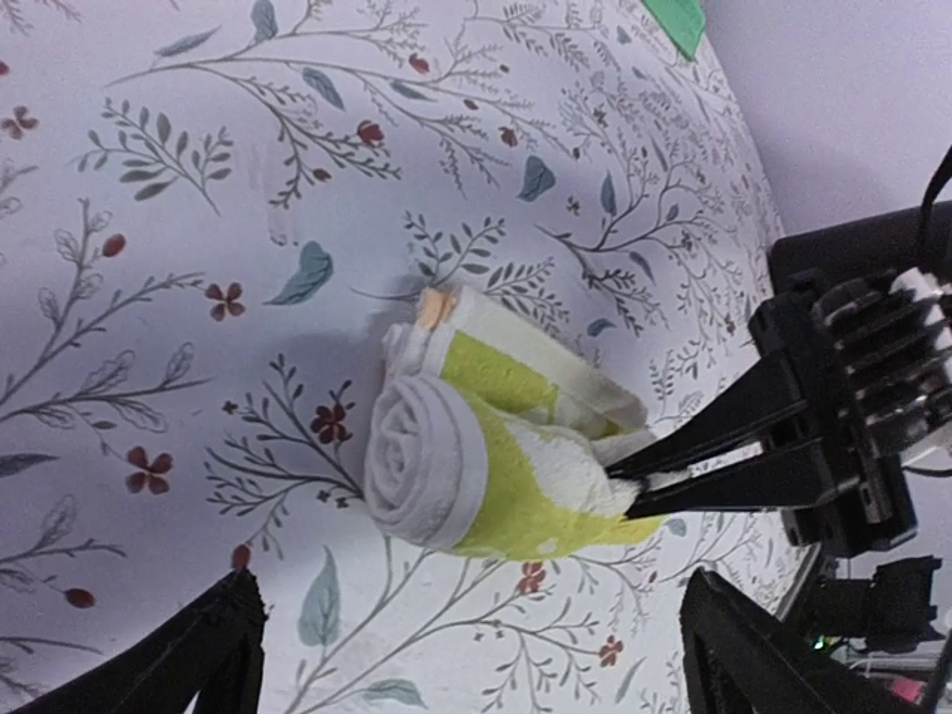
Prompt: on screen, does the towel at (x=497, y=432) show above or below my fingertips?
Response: above

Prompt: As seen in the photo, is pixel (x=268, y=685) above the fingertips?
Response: no

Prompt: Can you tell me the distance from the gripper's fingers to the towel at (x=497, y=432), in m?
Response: approx 0.050 meters

